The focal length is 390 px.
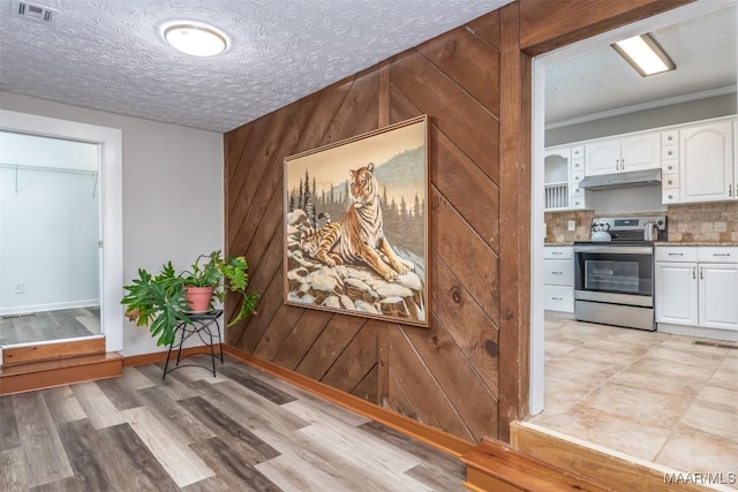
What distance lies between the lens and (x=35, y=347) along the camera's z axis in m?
3.44

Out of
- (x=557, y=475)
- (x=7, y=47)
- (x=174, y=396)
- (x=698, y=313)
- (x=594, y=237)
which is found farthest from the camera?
(x=594, y=237)

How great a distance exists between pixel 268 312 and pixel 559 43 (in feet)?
10.1

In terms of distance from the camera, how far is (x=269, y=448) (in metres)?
2.26

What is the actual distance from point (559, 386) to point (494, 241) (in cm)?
114

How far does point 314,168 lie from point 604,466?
261cm

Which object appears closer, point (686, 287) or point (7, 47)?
point (7, 47)

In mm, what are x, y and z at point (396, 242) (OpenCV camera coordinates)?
(173, -22, 2516)

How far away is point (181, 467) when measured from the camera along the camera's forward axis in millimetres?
2078

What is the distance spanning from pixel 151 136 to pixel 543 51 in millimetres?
3690

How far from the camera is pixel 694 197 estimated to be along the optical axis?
4039 millimetres

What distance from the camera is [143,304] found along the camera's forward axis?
3.44 meters

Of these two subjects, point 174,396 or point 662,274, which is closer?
point 174,396

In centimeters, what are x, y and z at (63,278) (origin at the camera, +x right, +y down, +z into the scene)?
(-471, 50, 607)

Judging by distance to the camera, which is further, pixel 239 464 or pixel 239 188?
pixel 239 188

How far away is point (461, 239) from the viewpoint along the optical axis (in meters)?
2.20

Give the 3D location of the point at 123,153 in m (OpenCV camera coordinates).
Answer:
(-2.39, -0.90, 3.84)

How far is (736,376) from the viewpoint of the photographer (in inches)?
104

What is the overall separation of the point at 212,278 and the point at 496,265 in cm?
263

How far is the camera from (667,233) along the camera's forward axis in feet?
14.5

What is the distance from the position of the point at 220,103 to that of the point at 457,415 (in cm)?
311

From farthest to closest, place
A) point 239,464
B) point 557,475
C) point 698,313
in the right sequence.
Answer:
1. point 698,313
2. point 239,464
3. point 557,475

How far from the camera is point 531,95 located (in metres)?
2.00
